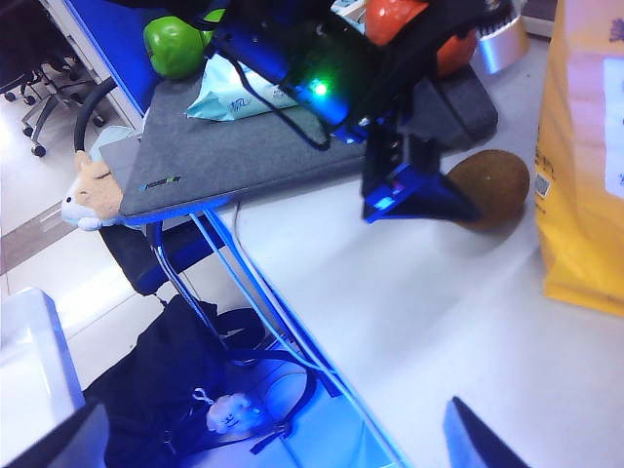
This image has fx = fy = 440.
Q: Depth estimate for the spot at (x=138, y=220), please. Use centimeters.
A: Around 49.4 cm
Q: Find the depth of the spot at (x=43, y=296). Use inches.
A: Around 19.4 in
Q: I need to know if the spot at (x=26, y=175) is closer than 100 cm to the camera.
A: No
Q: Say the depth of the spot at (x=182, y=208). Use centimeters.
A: Around 47.8 cm
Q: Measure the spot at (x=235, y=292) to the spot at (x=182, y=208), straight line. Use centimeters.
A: Around 105.3 cm
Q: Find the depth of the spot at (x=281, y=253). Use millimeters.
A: Around 417 mm
